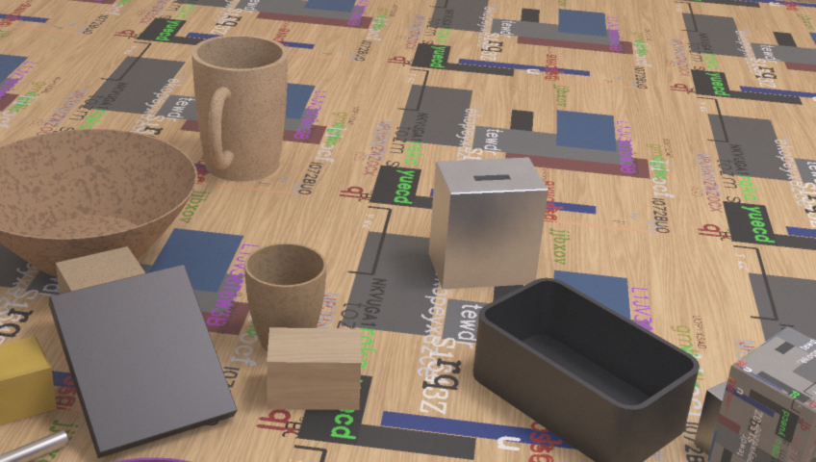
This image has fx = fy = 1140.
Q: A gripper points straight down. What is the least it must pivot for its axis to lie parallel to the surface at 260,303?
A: 4 degrees
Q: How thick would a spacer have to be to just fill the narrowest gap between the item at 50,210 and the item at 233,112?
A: 32 mm
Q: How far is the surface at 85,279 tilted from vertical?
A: 90 degrees
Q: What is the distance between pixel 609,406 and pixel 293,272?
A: 231 mm
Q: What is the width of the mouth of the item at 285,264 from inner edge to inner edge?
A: 49 mm
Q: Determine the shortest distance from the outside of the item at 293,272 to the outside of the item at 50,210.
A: 78 mm
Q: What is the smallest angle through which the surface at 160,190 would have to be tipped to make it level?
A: 54 degrees
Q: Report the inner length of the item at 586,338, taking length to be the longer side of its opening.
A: 121 mm
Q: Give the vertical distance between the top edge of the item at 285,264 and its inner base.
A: 58 mm
